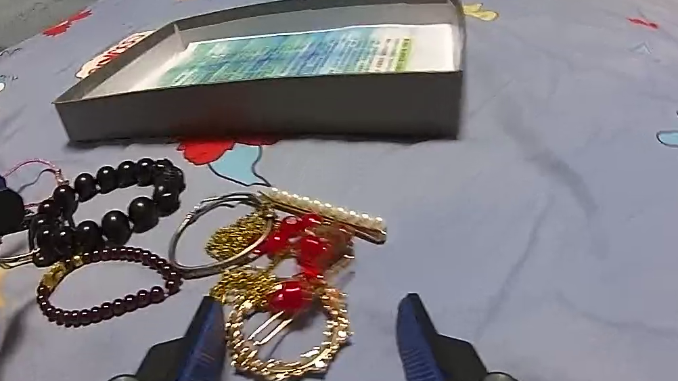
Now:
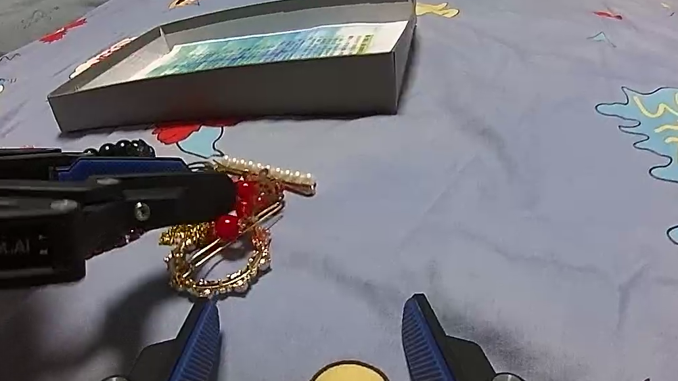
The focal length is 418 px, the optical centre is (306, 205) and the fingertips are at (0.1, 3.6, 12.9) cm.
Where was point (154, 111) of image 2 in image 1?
[177, 123]
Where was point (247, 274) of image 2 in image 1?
[327, 352]
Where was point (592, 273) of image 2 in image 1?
[675, 335]
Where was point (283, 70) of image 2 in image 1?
[328, 85]
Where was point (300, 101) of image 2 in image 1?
[348, 120]
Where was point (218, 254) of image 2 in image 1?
[287, 325]
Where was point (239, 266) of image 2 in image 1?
[315, 341]
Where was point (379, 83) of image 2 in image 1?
[440, 104]
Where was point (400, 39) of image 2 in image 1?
[454, 52]
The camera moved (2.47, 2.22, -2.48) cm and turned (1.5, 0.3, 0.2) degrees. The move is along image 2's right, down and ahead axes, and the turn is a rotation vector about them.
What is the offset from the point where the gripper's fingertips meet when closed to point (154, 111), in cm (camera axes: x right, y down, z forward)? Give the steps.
Same point in image 1: (177, 123)
Lens distortion: too large to triangulate
Depth ≈ 27.7 cm
Right of the camera ≈ -10.7 cm
Down from the camera ≈ -6.7 cm
From the fingertips = (right, down, depth) − fingertips = (-10.7, -6.7, 27.7) − (0.1, 3.6, 12.9) = (-10.8, -10.3, 14.8) cm
Between the fingers? no
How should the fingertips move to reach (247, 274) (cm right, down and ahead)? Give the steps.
Same point in image 1: (327, 352)
Lens distortion: small
Corrected for the turn = (327, 352) rotated by (-1.5, -0.3, -0.2) degrees = (326, 364)
Disparity in y = 364 − 274 = 90 px
Pixels from centre = 364 − 205 = 159 px
Depth = (focal length × move down − pixels from centre × move ahead) / disparity = (418 × 2.22 − 159 × (-2.48)) / 90 = (927.96 − (-394.32)) / 90 = 1322.28 / 90 = 14.7 cm
Right of the camera = (x − centre x) × depth / focal length = (247 − 306) × 14.7 / 418 = -2.1 cm
Down from the camera = (y − centre y) × depth / focal length = (274 − 205) × 14.7 / 418 = 2.4 cm
From the fingertips = (right, down, depth) − fingertips = (-2.1, 2.4, 14.7) − (0.1, 3.6, 12.9) = (-2.2, -1.2, 1.8) cm
Between the fingers? no
